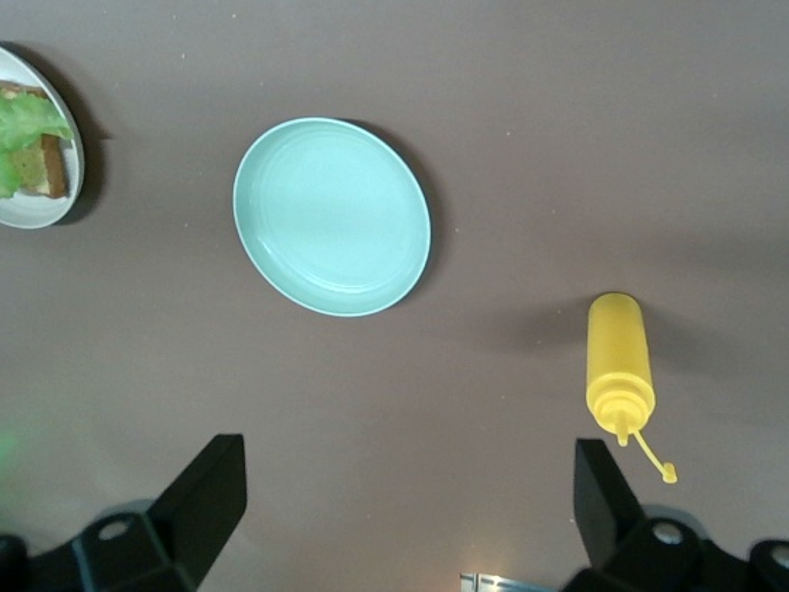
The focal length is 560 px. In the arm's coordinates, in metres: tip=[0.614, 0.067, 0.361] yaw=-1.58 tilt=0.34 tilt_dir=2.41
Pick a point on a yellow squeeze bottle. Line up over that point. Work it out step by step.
Yellow squeeze bottle: pixel (620, 389)
Going straight down, the gripper lands at: (529, 168)
Offset right in the image ≈ 0.080 m
Offset up in the image ≈ -0.109 m
Image right, in the arm's axes = (cos(yaw), sin(yaw)) = (cos(-1.58), sin(-1.58)) = (-0.009, -1.000)
Image up, in the arm's axes = (-sin(yaw), cos(yaw)) = (1.000, -0.009)
Move = offset right * image right + offset up * image up = 0.080 * (-0.009, -1.000) + (-0.109) * (1.000, -0.009) = (-0.110, -0.079) m
New position = tip + move = (0.614, 0.067) + (-0.110, -0.079) = (0.504, -0.012) m
Length of the move = sqrt((-0.110)^2 + (-0.079)^2) = 0.135 m
Lined up to begin with (within 0.02 m)? 0.135 >= 0.02, so no
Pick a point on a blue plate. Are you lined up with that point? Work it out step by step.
Blue plate: pixel (329, 211)
Going straight down, the gripper lands at: (529, 168)
Offset right in the image ≈ -0.191 m
Offset up in the image ≈ -0.051 m
Image right, in the arm's axes = (cos(yaw), sin(yaw)) = (cos(-1.58), sin(-1.58)) = (-0.009, -1.000)
Image up, in the arm's axes = (-sin(yaw), cos(yaw)) = (1.000, -0.009)
Move = offset right * image right + offset up * image up = -0.191 * (-0.009, -1.000) + (-0.051) * (1.000, -0.009) = (-0.049, 0.191) m
New position = tip + move = (0.614, 0.067) + (-0.049, 0.191) = (0.565, 0.258) m
Length of the move = sqrt((-0.049)^2 + 0.191^2) = 0.197 m
Lined up (within 0.02 m)? 0.197 >= 0.02, so no
